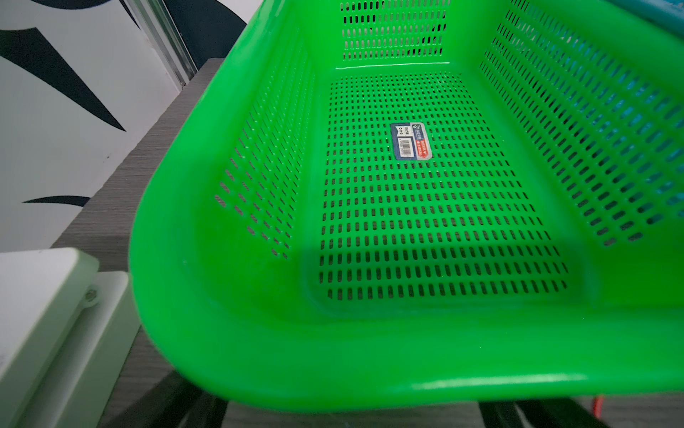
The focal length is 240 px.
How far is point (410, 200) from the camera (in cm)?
19.0
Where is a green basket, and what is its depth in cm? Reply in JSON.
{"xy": [343, 278], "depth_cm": 15.4}
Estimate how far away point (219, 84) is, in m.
0.115
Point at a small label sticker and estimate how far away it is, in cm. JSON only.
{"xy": [412, 147], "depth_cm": 22.7}
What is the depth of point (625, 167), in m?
0.140
